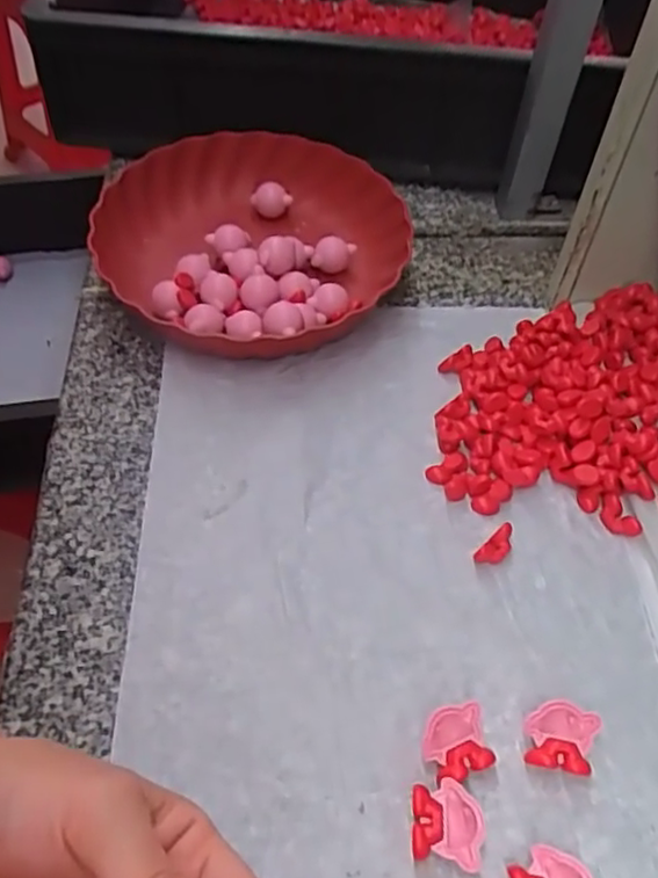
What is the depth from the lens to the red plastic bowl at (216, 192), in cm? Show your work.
Opposite edges: (87, 244), (412, 244)
Physical span parallel to the image plane ≈ 26.3 cm
Span in pixels = 412 - 87 = 325 px
Focal length ≈ 720 px
Depth = focal length × physical span / span in pixels = 720 × 26.3 / 325 = 58.3 cm
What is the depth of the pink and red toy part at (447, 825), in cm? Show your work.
Opposite edges: (450, 778), (450, 861)
Physical span parallel to the image plane ≈ 4.0 cm
Span in pixels = 861 - 778 = 83 px
Depth = focal length × physical span / span in pixels = 720 × 4.0 / 83 = 34.7 cm
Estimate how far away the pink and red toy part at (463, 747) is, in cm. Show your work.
Opposite edges: (461, 704), (461, 783)
Physical span parallel to the image plane ≈ 4.0 cm
Span in pixels = 783 - 704 = 79 px
Depth = focal length × physical span / span in pixels = 720 × 4.0 / 79 = 36.5 cm
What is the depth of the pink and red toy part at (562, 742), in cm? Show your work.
Opposite edges: (526, 719), (597, 734)
Physical span parallel to the image plane ≈ 3.7 cm
Span in pixels = √((597 - 526)² + (734 - 719)²) = 73 px
Depth = focal length × physical span / span in pixels = 720 × 3.7 / 73 = 36.5 cm
